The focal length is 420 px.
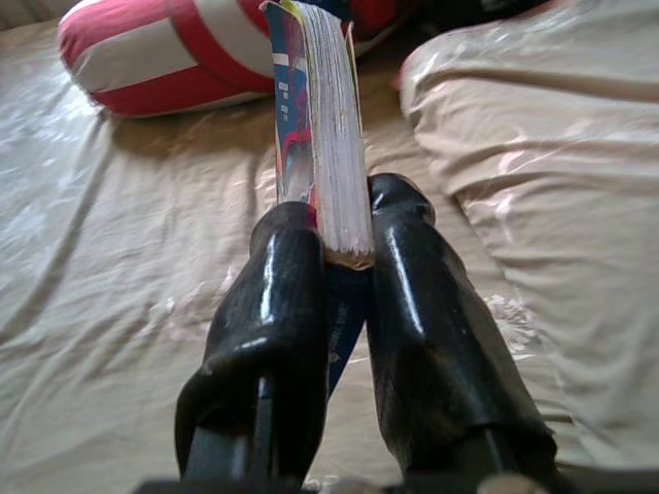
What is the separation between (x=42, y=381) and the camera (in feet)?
1.502

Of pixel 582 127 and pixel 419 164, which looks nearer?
pixel 582 127

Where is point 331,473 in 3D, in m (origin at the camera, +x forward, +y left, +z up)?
(0.338, -0.005, -0.190)

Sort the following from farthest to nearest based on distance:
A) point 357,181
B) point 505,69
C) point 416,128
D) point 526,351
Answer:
point 416,128 → point 505,69 → point 526,351 → point 357,181

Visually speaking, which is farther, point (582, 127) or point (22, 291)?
point (22, 291)

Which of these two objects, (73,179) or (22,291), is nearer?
(22,291)

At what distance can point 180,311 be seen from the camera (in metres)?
0.479

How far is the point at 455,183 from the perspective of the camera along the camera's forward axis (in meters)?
0.462

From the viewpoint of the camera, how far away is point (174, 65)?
646mm

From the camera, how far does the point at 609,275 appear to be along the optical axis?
12.21 inches

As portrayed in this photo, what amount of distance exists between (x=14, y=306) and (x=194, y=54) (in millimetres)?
437

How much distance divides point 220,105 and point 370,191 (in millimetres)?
705

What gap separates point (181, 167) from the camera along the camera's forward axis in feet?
2.167

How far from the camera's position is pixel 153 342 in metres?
0.461

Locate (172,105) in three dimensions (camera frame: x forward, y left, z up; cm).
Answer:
(70.9, 26.4, 24.1)

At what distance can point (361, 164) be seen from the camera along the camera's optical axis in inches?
3.52

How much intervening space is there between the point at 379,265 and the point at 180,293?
0.465 meters

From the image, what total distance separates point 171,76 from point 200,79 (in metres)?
0.046

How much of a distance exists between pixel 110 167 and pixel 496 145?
1.996 feet

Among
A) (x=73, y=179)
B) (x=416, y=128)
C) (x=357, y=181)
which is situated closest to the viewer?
(x=357, y=181)

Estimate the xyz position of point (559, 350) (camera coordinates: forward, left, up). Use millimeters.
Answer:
(328, -189, -85)

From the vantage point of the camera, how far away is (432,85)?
52.7 cm

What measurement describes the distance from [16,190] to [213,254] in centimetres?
43.5
